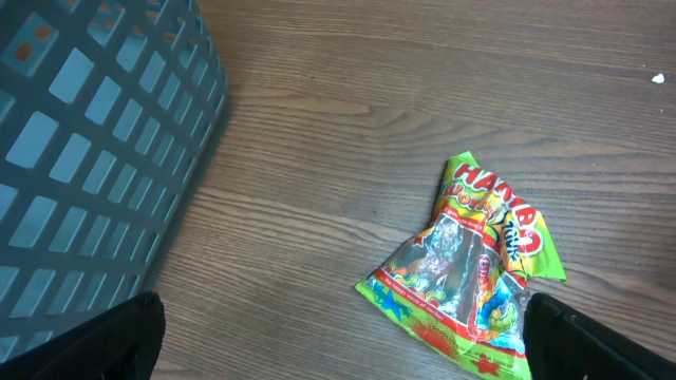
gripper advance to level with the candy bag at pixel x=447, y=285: 135 mm
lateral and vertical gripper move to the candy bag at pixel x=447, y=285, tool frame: 84 mm right / 110 mm down
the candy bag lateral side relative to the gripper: right
